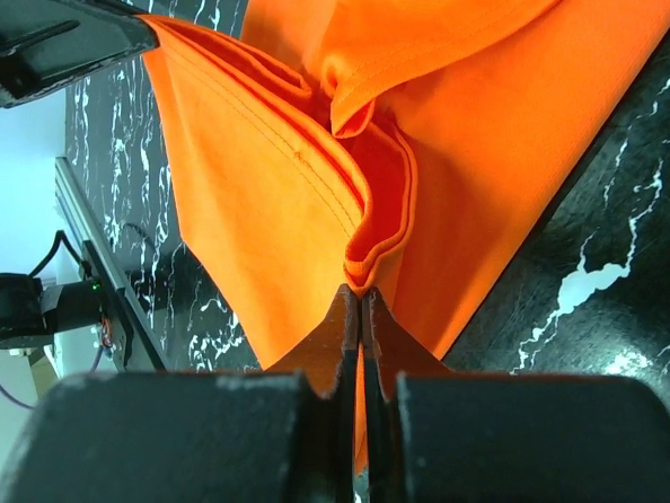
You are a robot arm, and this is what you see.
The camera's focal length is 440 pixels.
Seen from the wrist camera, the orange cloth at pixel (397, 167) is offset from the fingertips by 1.5 centimetres to the right.
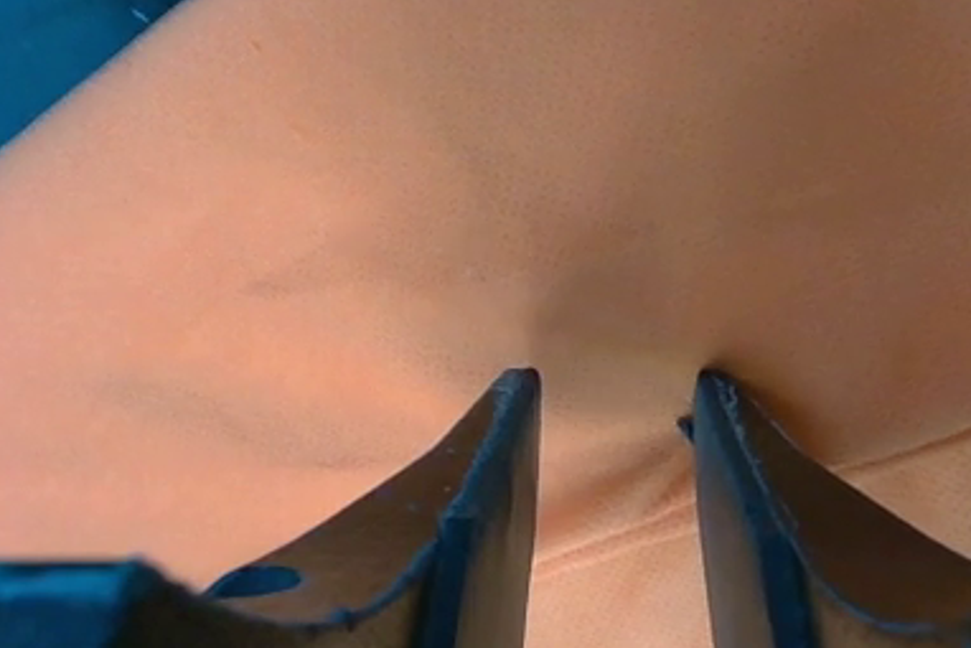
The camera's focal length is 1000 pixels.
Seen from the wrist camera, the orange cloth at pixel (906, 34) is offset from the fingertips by 3.6 centimetres to the right.
